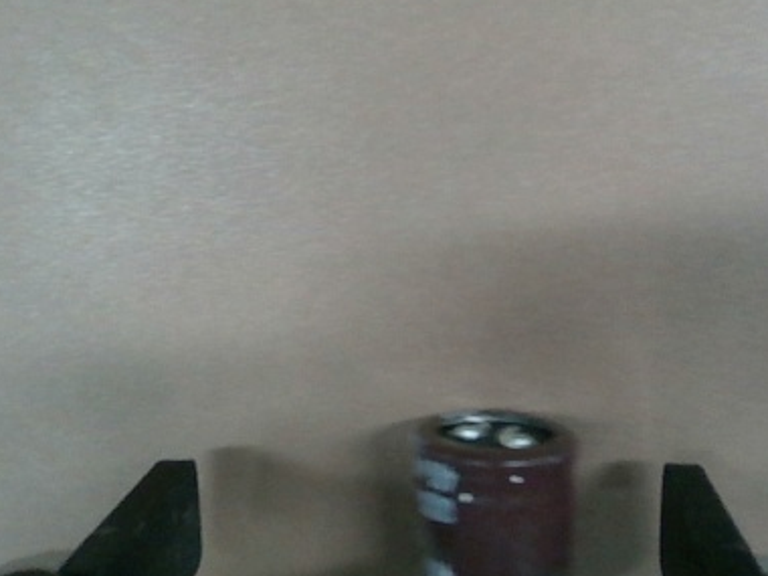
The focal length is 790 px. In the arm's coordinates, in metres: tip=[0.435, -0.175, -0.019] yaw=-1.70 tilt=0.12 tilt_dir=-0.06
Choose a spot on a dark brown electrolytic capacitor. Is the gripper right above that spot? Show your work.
Dark brown electrolytic capacitor: at (494, 469)
Going straight down, the gripper lands at: (430, 506)
Gap right in the image ≈ 0.014 m
Gap up in the image ≈ 0.018 m
Image right, in the arm's axes = (cos(yaw), sin(yaw)) = (cos(-1.70), sin(-1.70)) = (-0.129, -0.992)
Image up, in the arm's axes = (-sin(yaw), cos(yaw)) = (0.992, -0.129)
Move = gap right × image right + gap up × image up = 0.014 × (-0.129, -0.992) + 0.018 × (0.992, -0.129) = (0.016, -0.016) m
Goal = tip + move = (0.435, -0.175) + (0.016, -0.016) = (0.451, -0.191) m
Distance to move = √(0.016² + (-0.016)²) = 0.023 m
Lined up (within 0.02 m)? 0.023 ≥ 0.02, so no
